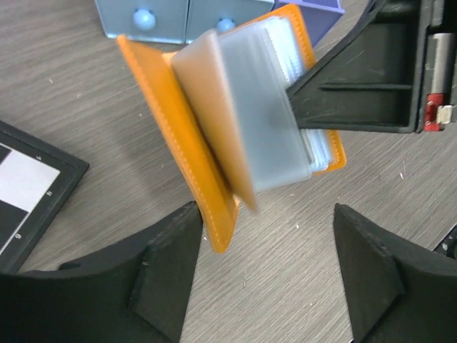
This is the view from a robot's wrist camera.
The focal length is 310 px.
Q1. Is the gap between the fingertips and the orange cover at (211, 196) smaller than 0.04 m? Yes or no?
A1. yes

Q2. Fingertips to the chessboard at (26, 174): how far?
A2. 0.201 m

